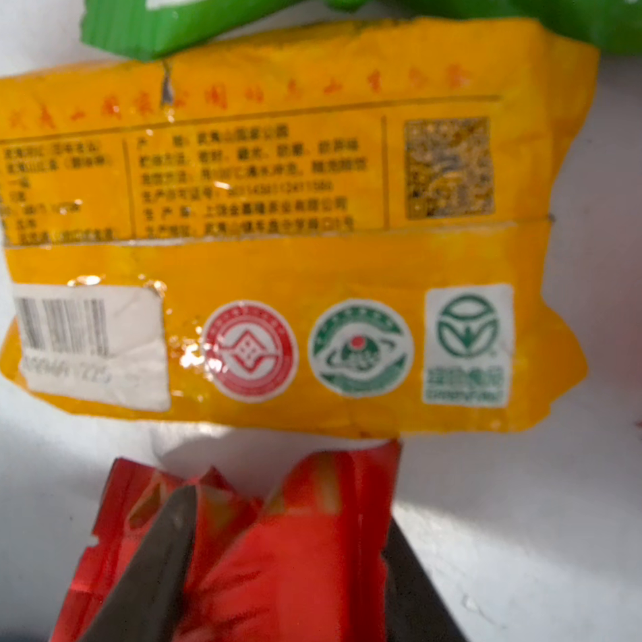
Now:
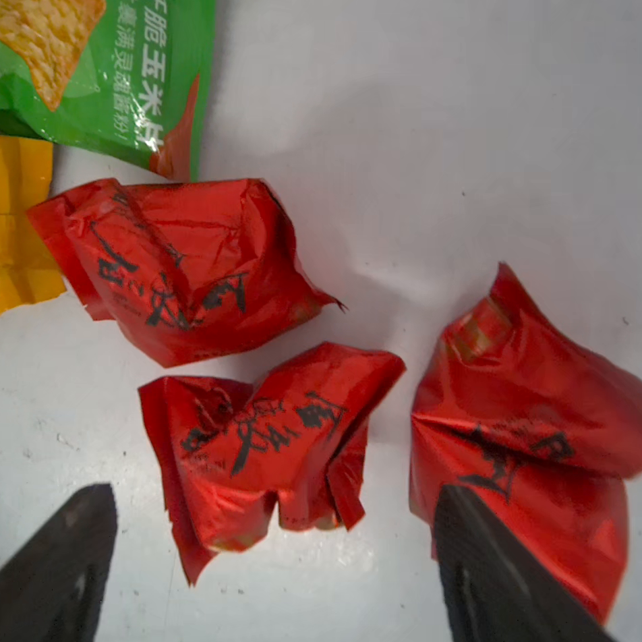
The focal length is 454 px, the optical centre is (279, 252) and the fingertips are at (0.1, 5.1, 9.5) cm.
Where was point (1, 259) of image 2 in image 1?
[535, 320]
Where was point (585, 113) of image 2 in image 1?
out of view
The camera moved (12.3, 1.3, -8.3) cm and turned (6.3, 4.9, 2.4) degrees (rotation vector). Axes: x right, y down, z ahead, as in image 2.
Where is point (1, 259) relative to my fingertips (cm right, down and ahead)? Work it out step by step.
Same point in image 1: (535, 320)
Lens distortion: small
With the camera's turn undone = (535, 320) rotated by (-6.3, -4.9, -2.4) degrees = (494, 358)
Disparity in x = 494 - 1 = 493 px
Pixels from centre = 494 - 279 = 215 px
Depth = (focal length × move right - pixels from centre × move ahead) / disparity = (454 × 12.3 - 215 × (-8.3)) / 493 = (5584.2 - (-1784.5)) / 493 = 7368.7 / 493 = 14.9 cm
Right of the camera = (x - centre x) × depth / focal length = (1 - 279) × 14.9 / 454 = -9.1 cm
Down from the camera = (y - centre y) × depth / focal length = (259 - 252) × 14.9 / 454 = 0.2 cm
Offset = (right, down, depth) - fingertips = (-9.1, 0.2, 14.9) - (0.1, 5.1, 9.5) = (-9.2, -4.9, 5.4) cm
Would the fingertips close on that exact spot? no
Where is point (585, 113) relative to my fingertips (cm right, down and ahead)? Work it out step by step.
Same point in image 1: out of view, so can't triangulate
Depth by eye ≈ 13.6 cm
Right of the camera ≈ 9.2 cm
Down from the camera ≈ -3.9 cm
Offset = (right, down, depth) - fingertips = (9.2, -3.9, 13.6) - (0.1, 5.1, 9.5) = (9.1, -9.0, 4.1) cm
Would the fingertips close on that exact spot? no
